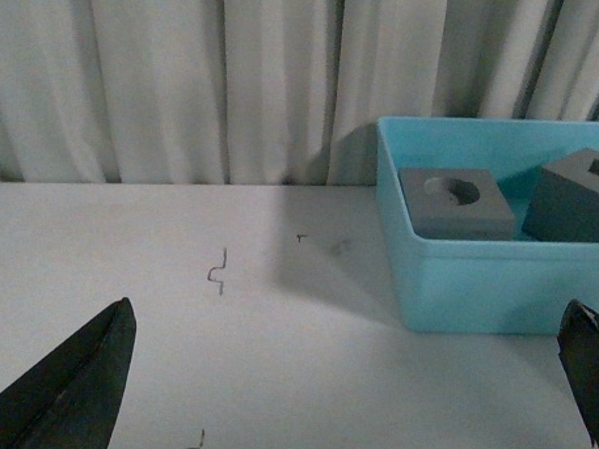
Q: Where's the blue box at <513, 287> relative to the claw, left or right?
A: right
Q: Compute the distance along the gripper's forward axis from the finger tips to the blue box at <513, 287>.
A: 24.1 cm
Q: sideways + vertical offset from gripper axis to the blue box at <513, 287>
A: 16.7 cm right / 19.7 cm down
